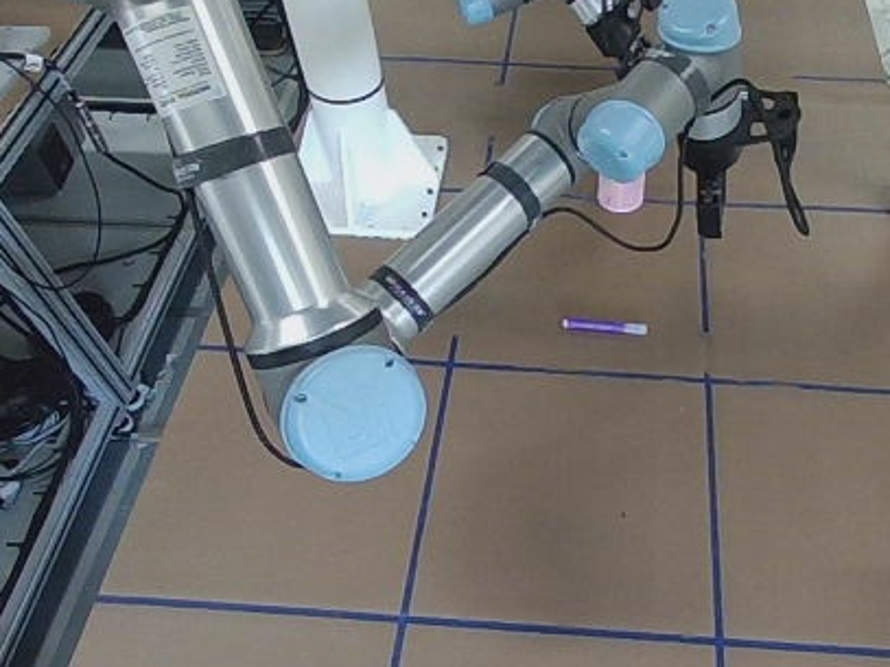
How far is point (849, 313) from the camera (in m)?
1.315
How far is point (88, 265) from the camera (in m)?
2.319
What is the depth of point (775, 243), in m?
1.402
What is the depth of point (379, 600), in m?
1.037
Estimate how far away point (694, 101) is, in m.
0.779
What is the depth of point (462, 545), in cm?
108.4
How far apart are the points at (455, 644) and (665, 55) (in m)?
0.714
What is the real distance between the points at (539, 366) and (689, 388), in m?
0.234
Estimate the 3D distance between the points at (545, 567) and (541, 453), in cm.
17.3
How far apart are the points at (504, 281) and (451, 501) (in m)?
0.418
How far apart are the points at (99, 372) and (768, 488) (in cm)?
171.6
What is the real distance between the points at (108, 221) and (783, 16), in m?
2.008
